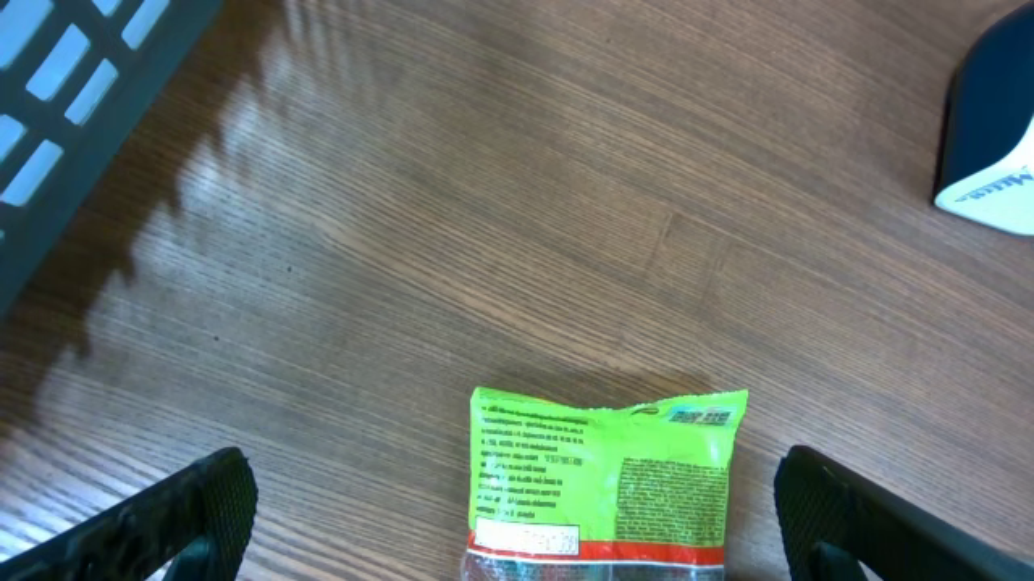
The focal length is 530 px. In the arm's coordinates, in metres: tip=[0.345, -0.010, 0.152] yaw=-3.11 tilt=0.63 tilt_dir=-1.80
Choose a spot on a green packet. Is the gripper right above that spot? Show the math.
Green packet: at (601, 481)
Where the gripper would land: (456, 409)
Gap right in the image ≈ 0.065 m
Gap up in the image ≈ -0.030 m
Image right, in the arm's axes = (cos(yaw), sin(yaw)) = (cos(-3.11), sin(-3.11)) = (-1.000, -0.032)
Image up, in the arm's axes = (-sin(yaw), cos(yaw)) = (0.032, -1.000)
Move = gap right × image right + gap up × image up = 0.065 × (-1.000, -0.032) + (-0.030) × (0.032, -1.000) = (-0.066, 0.028) m
Target = tip + move = (0.345, -0.010) + (-0.066, 0.028) = (0.279, 0.018) m
Distance to move = √((-0.066)² + 0.028²) = 0.072 m
Lined up (within 0.02 m)? 0.072 ≥ 0.02, so no
